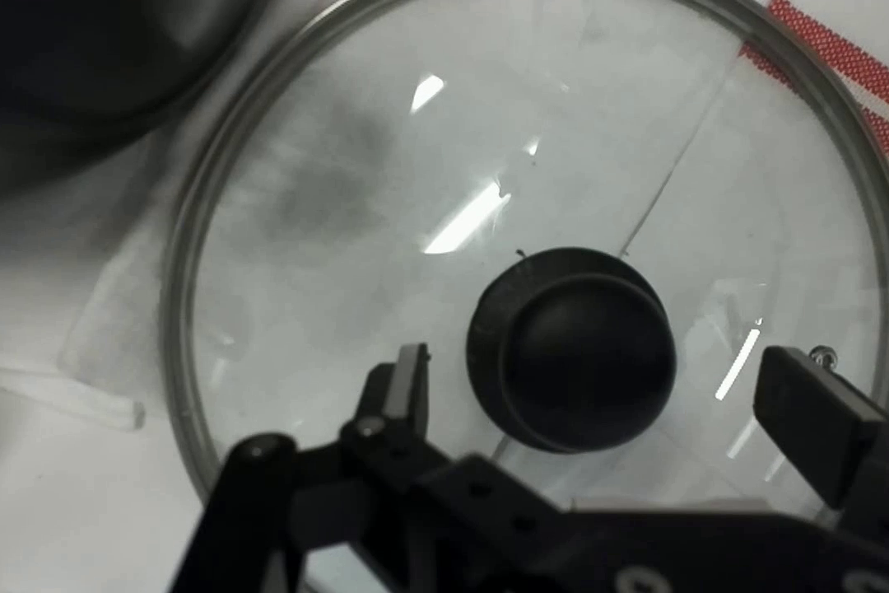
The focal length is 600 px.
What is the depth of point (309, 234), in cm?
20.5
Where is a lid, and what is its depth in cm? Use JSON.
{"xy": [318, 289], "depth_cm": 20.7}
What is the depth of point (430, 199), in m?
0.21
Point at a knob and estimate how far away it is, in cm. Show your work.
Position in the image: (591, 362)
Endpoints: (553, 249), (586, 451)
Size in the image = sqrt((586 - 553)^2 + (451 - 249)^2) = 205 px
True size ≈ 6.3 cm
Distance = focal length * true size / size in the image = 600 * 6.3 / 205 = 18.4 cm
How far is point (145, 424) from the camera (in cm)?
20.7
